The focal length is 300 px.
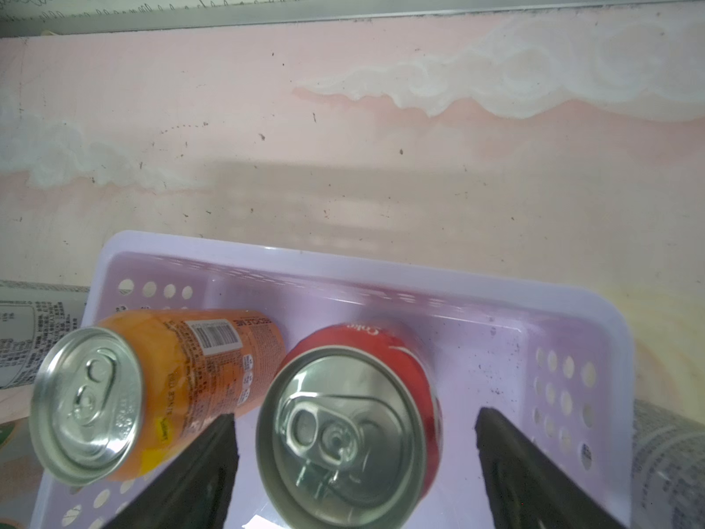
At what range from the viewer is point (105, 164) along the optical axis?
294 mm

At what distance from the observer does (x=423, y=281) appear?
126 millimetres

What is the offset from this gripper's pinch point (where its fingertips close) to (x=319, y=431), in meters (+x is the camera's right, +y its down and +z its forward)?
(-0.012, 0.001, 0.000)

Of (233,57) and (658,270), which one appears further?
(233,57)

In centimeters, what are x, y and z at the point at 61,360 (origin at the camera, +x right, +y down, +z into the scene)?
(-12.0, 3.7, 12.4)

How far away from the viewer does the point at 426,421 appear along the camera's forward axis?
0.297ft

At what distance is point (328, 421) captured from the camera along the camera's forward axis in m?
0.10

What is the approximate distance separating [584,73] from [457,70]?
8.6 cm

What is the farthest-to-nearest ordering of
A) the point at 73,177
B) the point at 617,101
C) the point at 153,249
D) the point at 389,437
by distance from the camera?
the point at 73,177 → the point at 617,101 → the point at 153,249 → the point at 389,437

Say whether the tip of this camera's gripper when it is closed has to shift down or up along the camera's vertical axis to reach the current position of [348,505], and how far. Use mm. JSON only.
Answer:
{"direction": "down", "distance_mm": 20}

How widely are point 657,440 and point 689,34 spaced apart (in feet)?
0.79

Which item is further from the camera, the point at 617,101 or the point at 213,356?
the point at 617,101

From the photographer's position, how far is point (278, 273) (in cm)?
14.3

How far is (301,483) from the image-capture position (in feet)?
0.31

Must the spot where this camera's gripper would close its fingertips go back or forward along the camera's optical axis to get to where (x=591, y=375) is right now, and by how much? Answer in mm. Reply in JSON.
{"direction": "forward", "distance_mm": 21}

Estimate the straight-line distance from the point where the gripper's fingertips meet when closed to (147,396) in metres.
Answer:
0.08

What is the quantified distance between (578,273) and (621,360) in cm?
9.6

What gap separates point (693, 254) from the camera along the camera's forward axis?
17.4 cm

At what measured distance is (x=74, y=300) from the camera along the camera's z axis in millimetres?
188

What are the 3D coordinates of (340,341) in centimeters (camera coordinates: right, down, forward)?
(-0.4, 2.4, 10.0)

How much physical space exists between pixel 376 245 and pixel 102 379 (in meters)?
0.16

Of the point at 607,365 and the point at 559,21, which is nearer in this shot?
the point at 607,365

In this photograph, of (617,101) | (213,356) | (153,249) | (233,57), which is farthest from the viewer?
(233,57)

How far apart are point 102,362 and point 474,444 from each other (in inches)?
7.81

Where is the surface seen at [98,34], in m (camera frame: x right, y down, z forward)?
(-0.284, -0.240, 0.327)

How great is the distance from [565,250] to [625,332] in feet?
0.31

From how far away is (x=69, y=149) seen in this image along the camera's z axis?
1.014ft
